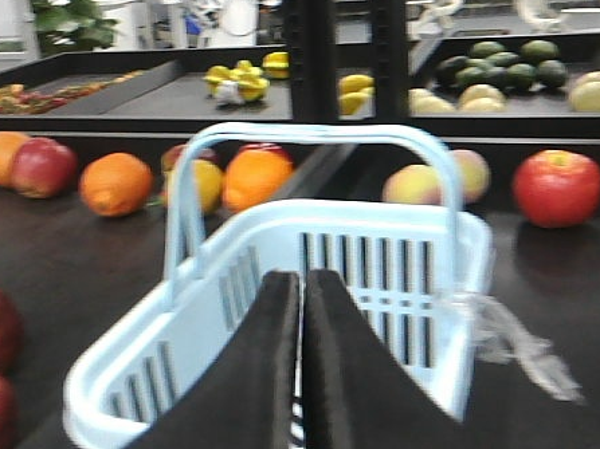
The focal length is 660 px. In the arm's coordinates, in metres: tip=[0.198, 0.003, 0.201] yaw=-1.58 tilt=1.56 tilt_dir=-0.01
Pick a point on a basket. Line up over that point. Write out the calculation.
Basket: pixel (391, 260)
Where the gripper would land: below the image
Offset right in the image ~ 0.062 m
Offset up in the image ~ 0.354 m
Image right, in the arm's axes = (cos(yaw), sin(yaw)) = (cos(-1.58), sin(-1.58)) = (-0.009, -1.000)
Image up, in the arm's axes = (-sin(yaw), cos(yaw)) = (1.000, -0.009)
Move = offset right * image right + offset up * image up = 0.062 * (-0.009, -1.000) + 0.354 * (1.000, -0.009) = (0.353, -0.065) m
Goal = tip + move = (0.198, 0.003) + (0.353, -0.065) = (0.551, -0.062) m
Distance to move = sqrt(0.353**2 + (-0.065)**2) = 0.359 m
Lined up before moving (within 0.02 m)? 0.359 >= 0.02, so no
